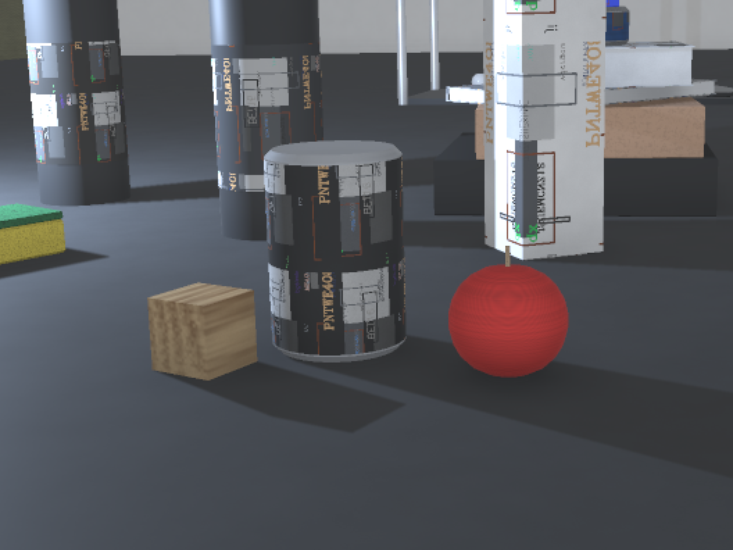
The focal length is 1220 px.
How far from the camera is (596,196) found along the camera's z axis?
89.2 centimetres

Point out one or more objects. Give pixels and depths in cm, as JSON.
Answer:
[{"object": "cube", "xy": [201, 331], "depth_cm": 61.9}, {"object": "box", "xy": [544, 110], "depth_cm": 86.5}, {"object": "can", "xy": [336, 249], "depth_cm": 63.0}]

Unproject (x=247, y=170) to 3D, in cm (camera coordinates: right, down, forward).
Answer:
(-9.4, -8.3, 97.7)

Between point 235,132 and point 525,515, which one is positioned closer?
point 525,515

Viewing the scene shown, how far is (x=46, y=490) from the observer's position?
0.487 metres

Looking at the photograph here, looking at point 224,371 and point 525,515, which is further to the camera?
point 224,371

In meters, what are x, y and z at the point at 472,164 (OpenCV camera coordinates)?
(0.093, -0.096, 1.063)

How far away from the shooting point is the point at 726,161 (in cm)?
137.2

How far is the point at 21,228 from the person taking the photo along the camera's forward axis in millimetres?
932

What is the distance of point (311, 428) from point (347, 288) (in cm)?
10.8

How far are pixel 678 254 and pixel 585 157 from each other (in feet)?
0.324

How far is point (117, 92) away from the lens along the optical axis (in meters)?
1.195

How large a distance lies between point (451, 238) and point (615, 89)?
0.721 feet

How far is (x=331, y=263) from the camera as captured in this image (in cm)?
63.2

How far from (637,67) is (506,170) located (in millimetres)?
250

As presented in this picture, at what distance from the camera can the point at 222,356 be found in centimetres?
63.0

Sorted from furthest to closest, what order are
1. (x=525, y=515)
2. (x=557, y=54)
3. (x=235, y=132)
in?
(x=235, y=132) > (x=557, y=54) > (x=525, y=515)

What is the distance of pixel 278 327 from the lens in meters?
0.658
